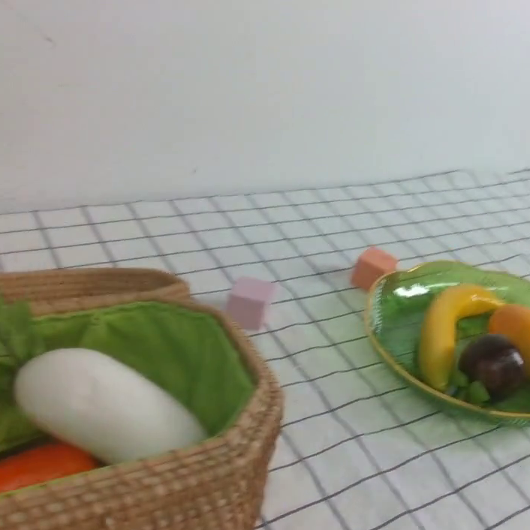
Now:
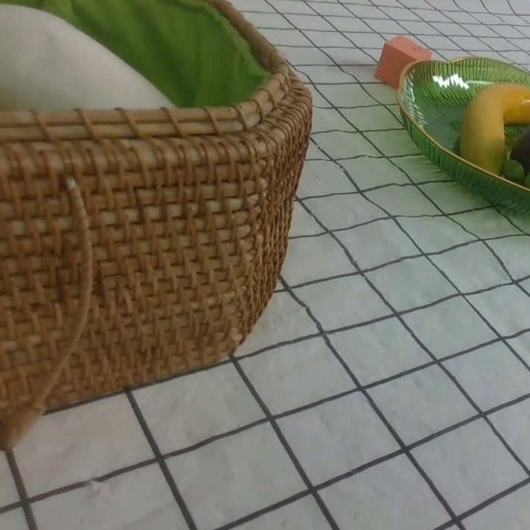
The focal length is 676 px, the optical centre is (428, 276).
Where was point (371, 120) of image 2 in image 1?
[345, 330]
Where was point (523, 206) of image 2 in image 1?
[467, 413]
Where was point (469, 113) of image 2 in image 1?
[426, 321]
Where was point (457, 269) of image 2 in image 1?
[408, 485]
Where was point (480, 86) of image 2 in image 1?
[437, 289]
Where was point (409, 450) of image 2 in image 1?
out of view
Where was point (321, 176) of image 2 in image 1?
[299, 400]
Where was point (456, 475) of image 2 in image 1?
out of view
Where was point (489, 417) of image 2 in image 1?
out of view
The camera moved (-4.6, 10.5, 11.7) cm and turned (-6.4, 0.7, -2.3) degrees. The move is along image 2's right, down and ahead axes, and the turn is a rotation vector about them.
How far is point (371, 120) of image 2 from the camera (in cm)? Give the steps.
Same point in image 1: (345, 330)
Lens distortion: small
Without the rotation = (345, 330) rotated by (6.4, -0.7, 2.3) degrees = (336, 251)
Parallax in y = 251 - 120 = 131 px
Pixels from centre = 251 - 276 = -25 px
Depth = (focal length × move down - pixels from centre × move ahead) / parallax = (676 × 10.5 - (-25) × 11.7) / 131 = (7098 - (-292.5)) / 131 = 7390.5 / 131 = 56.4 cm
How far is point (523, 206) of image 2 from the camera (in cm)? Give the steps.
Same point in image 1: (467, 413)
Lens distortion: small
Without the rotation = (467, 413) rotated by (6.4, -0.7, 2.3) degrees = (454, 337)
Parallax in y = 337 - 206 = 131 px
Pixels from centre = 337 - 276 = 61 px
Depth = (focal length × move down - pixels from centre × move ahead) / parallax = (676 × 10.5 - 61 × 11.7) / 131 = (7098 - 713.7) / 131 = 6384.3 / 131 = 48.7 cm
